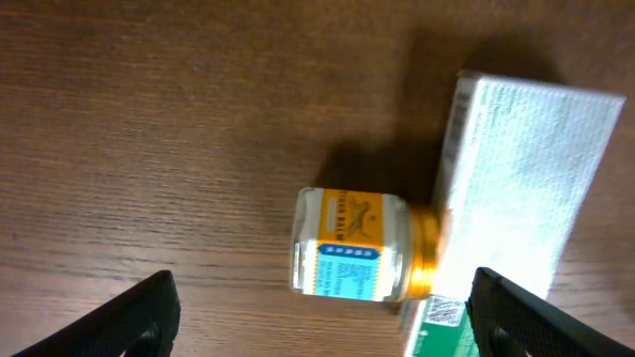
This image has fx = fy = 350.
> Along the approach axis, how far is the box at pixel 529,134 ahead of the jaws in cm?
4.7
> From the tips of the fingers, how far forward along the approach axis is the small jar at pixel 365,235 in cm?
3.2
> How far must I translate sideways so my jaws align with the small jar at pixel 365,235 in cm? Positive means right.
1.5
> Where does the box at pixel 529,134 sit, left or right, with respect to the gripper?
right
